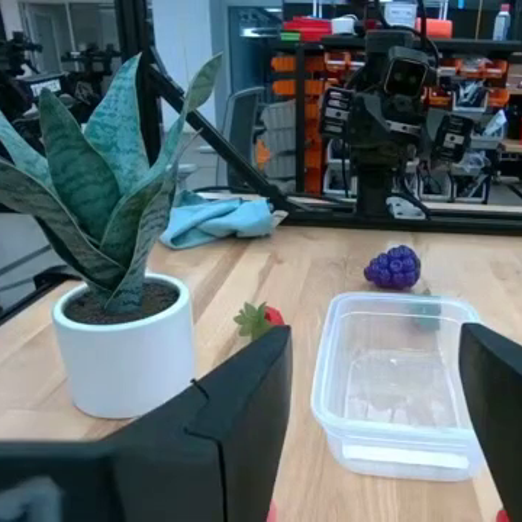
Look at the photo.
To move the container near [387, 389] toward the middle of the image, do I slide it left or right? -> left
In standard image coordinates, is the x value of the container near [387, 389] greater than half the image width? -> yes
